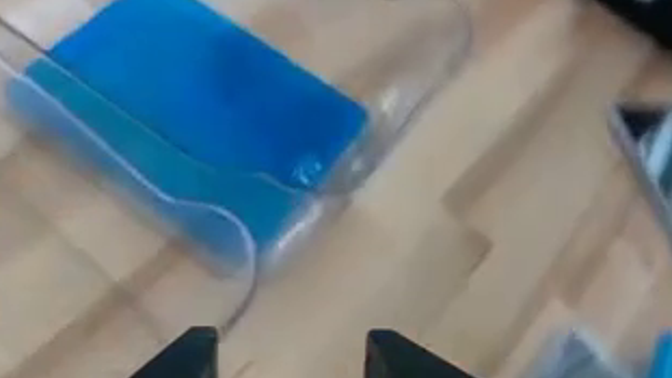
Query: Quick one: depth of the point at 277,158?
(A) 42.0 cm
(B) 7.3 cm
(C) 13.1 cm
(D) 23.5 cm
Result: A
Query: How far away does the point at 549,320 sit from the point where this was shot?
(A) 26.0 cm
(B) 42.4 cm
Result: B
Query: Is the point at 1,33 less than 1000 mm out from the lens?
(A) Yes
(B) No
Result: A
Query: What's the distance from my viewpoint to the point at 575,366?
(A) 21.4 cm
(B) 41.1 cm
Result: B
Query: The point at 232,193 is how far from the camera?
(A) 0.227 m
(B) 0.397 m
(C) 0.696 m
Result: B
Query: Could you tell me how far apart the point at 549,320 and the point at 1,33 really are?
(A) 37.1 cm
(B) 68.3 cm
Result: A
